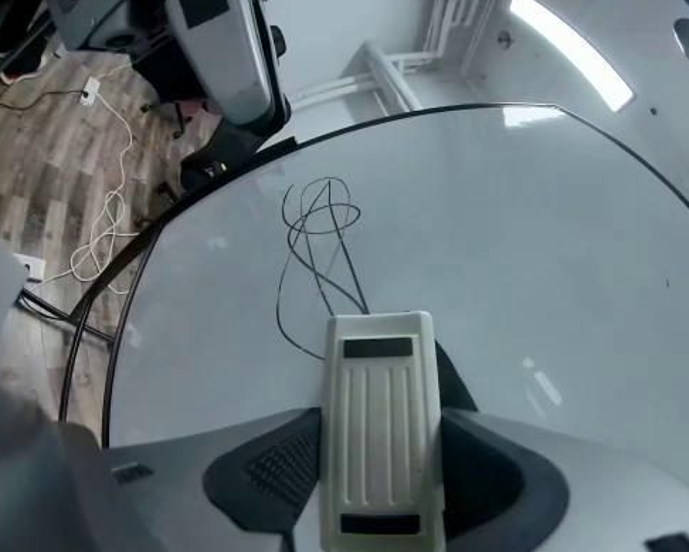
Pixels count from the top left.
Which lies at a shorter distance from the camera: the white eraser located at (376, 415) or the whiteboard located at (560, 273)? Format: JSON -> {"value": "white eraser"}
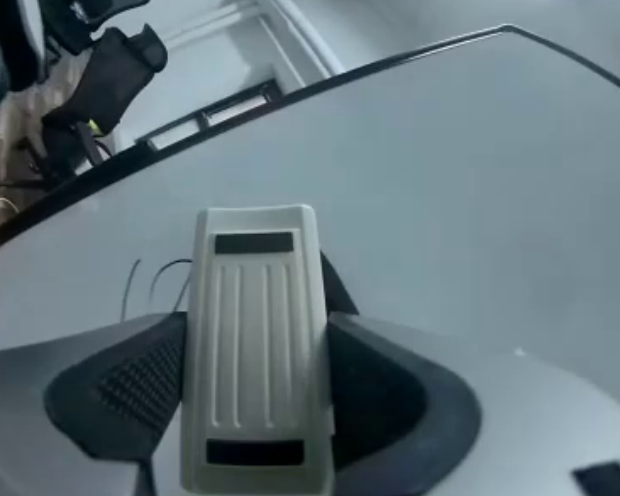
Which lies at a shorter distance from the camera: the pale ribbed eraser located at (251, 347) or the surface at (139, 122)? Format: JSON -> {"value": "pale ribbed eraser located at (251, 347)"}
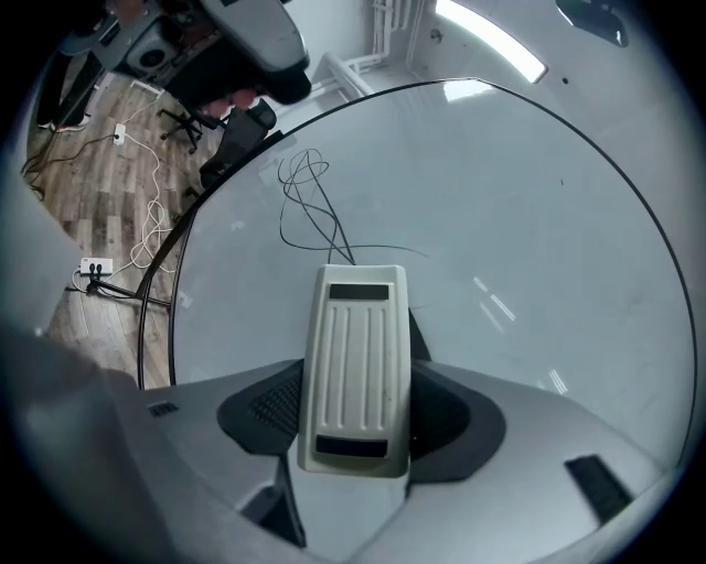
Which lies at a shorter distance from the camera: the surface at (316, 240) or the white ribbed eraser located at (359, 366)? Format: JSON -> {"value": "white ribbed eraser located at (359, 366)"}
